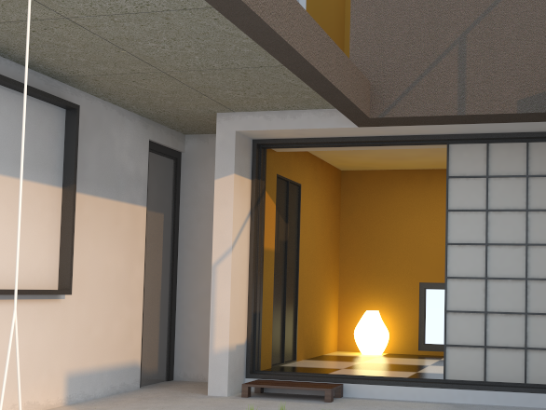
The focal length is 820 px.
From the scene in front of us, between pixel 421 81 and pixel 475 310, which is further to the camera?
pixel 475 310

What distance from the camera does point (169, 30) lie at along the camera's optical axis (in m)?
4.48

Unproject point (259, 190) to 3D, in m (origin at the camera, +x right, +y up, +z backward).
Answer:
(-0.11, 0.12, -6.81)

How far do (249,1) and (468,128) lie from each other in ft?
9.32

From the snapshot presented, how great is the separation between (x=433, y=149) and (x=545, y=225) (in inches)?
78.7

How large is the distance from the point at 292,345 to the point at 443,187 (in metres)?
2.60

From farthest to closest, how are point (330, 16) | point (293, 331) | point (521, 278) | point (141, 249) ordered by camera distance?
1. point (330, 16)
2. point (293, 331)
3. point (141, 249)
4. point (521, 278)

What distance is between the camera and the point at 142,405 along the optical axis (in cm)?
573

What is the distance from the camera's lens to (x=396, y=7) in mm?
5796

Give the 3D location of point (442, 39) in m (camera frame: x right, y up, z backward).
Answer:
(1.17, 1.14, -5.66)

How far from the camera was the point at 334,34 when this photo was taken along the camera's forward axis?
916 cm

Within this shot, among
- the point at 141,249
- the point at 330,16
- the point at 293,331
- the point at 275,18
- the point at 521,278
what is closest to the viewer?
the point at 275,18

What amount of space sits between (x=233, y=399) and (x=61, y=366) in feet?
4.14

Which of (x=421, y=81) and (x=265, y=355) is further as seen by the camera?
(x=265, y=355)

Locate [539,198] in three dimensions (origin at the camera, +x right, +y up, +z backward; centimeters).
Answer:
(201, 5, -607)

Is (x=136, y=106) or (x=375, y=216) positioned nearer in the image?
(x=136, y=106)

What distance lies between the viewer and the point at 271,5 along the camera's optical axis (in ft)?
12.8

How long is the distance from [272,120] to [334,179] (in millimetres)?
2912

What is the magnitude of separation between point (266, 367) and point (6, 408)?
248 centimetres

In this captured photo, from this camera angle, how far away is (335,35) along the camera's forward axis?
923 cm

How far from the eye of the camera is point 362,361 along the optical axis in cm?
801

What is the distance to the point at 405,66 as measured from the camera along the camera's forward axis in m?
5.73

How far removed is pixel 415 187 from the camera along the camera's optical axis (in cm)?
912
